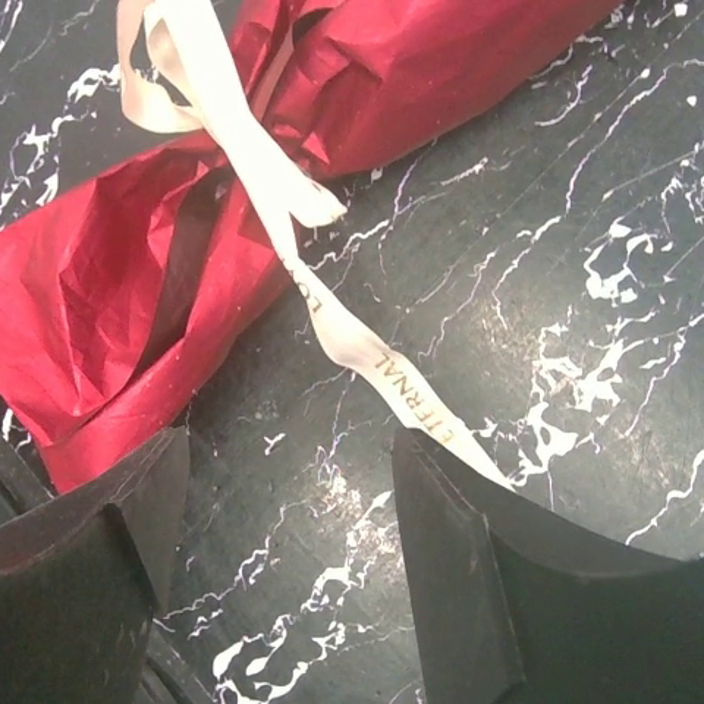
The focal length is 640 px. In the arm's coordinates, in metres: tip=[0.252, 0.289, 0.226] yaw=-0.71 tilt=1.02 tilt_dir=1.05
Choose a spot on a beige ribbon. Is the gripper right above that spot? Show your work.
Beige ribbon: pixel (185, 43)
Spot straight below the gripper: (387, 433)
Gap right in the picture ~ -0.075 m
Gap up in the picture ~ 0.177 m
Picture right, in the arm's axes = (cos(yaw), sin(yaw)) = (cos(-0.71), sin(-0.71)) = (0.758, -0.652)
Picture up, in the arm's axes = (-sin(yaw), cos(yaw)) = (0.652, 0.758)
Move = gap right * picture right + gap up * picture up = -0.075 * (0.758, -0.652) + 0.177 * (0.652, 0.758) = (0.059, 0.183) m
Goal = tip + move = (0.252, 0.289) + (0.059, 0.183) = (0.311, 0.472) m
Length of the move = sqrt(0.059**2 + 0.183**2) = 0.192 m
Lined up (within 0.02 m)? 0.192 >= 0.02, so no
